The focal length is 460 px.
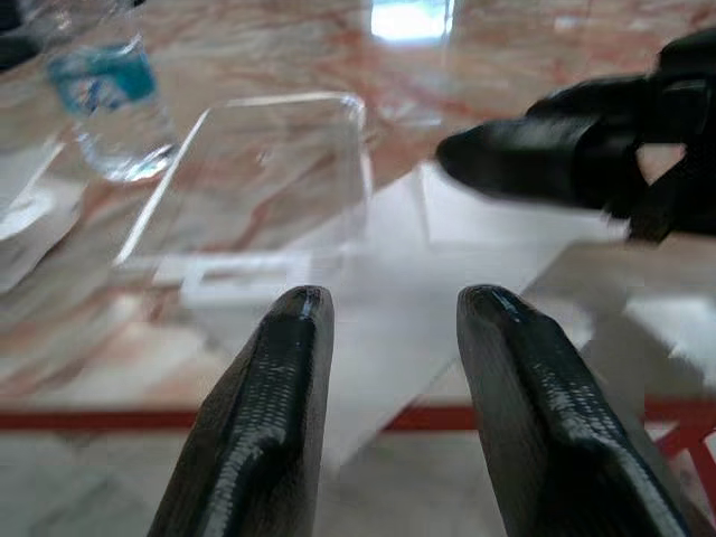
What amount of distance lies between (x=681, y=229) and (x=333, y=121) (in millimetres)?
231

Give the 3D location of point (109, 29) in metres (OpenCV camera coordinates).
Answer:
(-0.128, -0.122, 0.226)

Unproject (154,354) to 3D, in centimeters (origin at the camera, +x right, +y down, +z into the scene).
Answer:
(-7.6, 3.1, 16.6)

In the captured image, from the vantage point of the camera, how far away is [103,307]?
186 mm

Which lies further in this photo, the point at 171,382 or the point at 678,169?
the point at 171,382

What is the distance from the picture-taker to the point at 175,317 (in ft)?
0.59

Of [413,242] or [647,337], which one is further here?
[413,242]

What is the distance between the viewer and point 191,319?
0.18m

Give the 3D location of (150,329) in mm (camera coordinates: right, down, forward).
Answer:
(-82, 23, 175)

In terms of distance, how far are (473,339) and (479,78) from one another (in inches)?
13.24

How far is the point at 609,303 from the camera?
17.3 cm

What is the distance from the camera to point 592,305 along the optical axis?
0.569ft

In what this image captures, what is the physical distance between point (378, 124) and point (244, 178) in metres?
0.10

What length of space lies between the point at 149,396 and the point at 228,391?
106 millimetres

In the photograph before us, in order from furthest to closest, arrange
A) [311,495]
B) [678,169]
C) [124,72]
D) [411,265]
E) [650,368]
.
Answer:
[124,72] > [411,265] > [650,368] > [678,169] > [311,495]

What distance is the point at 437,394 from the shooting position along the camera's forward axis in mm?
148

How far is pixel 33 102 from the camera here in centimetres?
38.5

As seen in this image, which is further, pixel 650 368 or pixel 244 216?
pixel 244 216

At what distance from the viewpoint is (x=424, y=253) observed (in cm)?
20.0

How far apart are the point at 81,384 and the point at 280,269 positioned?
8.0 cm

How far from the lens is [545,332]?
7.2cm

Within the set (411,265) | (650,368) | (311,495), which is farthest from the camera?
(411,265)

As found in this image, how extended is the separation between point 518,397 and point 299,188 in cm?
20.1
